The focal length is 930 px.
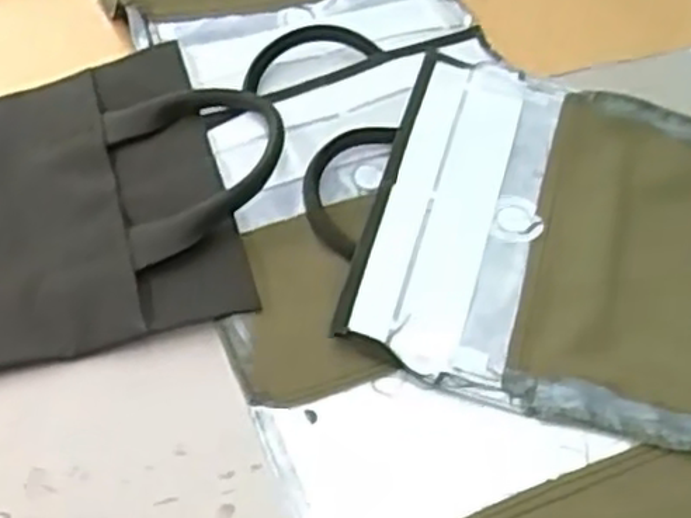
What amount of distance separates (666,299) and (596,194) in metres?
0.083

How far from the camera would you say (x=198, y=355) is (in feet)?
1.659

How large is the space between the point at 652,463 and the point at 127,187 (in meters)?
0.352

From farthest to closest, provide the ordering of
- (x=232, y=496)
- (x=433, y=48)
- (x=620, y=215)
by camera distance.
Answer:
(x=433, y=48) → (x=620, y=215) → (x=232, y=496)

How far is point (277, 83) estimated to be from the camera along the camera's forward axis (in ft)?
2.128

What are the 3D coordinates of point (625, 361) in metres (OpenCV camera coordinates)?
(0.151, 0.055, 0.503)

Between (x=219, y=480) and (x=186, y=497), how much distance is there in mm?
19

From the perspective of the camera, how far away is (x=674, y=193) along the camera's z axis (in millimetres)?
582

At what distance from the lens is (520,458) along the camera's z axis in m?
0.471

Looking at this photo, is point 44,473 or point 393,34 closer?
point 44,473

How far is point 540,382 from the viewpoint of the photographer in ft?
1.621

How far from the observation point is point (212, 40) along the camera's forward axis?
668 millimetres

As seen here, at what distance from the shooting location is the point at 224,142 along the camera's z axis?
1.971 feet

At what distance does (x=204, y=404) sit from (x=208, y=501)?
5.4cm

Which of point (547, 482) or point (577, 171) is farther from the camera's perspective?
point (577, 171)

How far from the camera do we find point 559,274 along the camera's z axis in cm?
54.1

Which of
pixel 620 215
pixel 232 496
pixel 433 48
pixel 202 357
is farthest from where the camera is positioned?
pixel 433 48

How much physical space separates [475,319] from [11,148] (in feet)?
1.048

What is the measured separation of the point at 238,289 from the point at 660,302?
23.9 cm

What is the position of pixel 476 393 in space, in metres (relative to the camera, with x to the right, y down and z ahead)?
(0.070, 0.072, 0.494)

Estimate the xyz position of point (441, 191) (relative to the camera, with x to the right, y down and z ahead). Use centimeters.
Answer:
(5.9, -4.1, 56.7)

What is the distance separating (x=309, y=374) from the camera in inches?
19.59

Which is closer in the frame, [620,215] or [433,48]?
[620,215]
